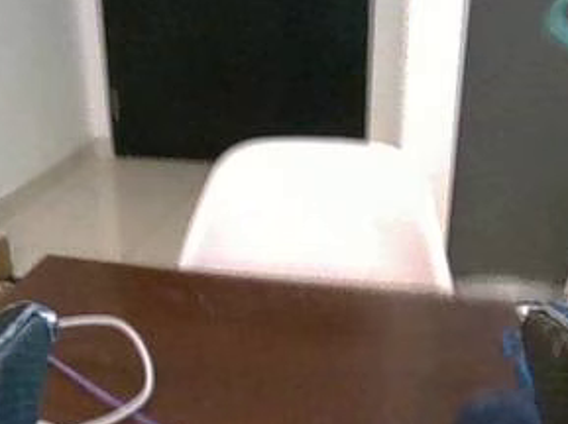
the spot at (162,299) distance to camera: 30.4 inches
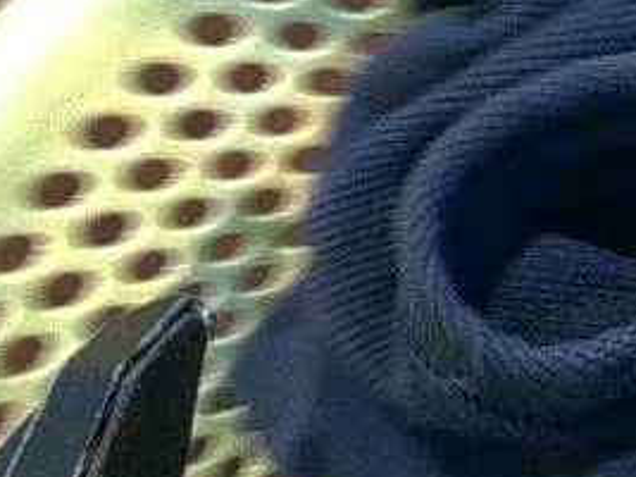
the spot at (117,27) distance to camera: 5.0 inches
